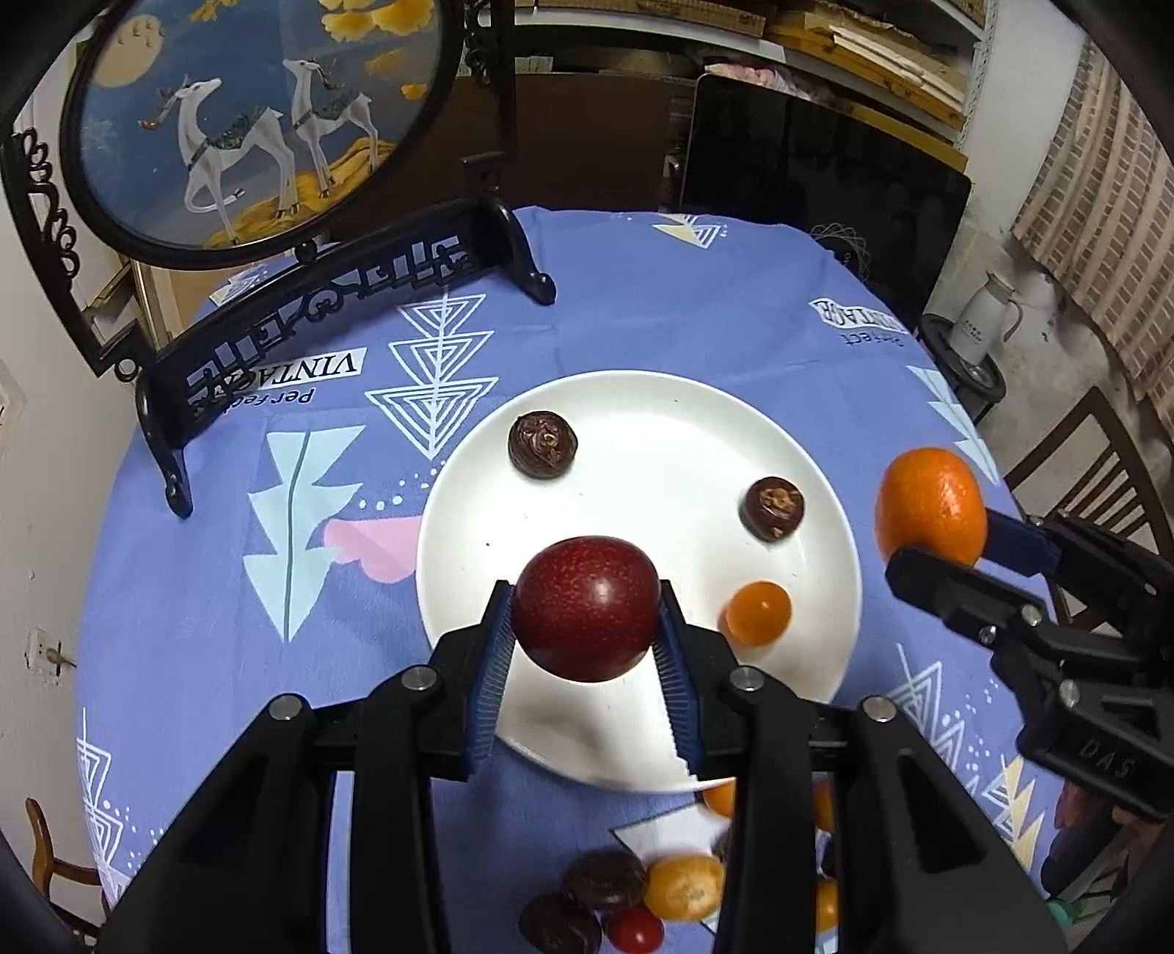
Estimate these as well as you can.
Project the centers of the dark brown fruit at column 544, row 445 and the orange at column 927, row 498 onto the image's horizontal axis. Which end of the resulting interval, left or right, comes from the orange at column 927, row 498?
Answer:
right
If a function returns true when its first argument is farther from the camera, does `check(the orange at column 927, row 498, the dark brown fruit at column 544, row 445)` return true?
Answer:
no
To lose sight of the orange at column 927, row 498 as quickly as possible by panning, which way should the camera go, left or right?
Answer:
left
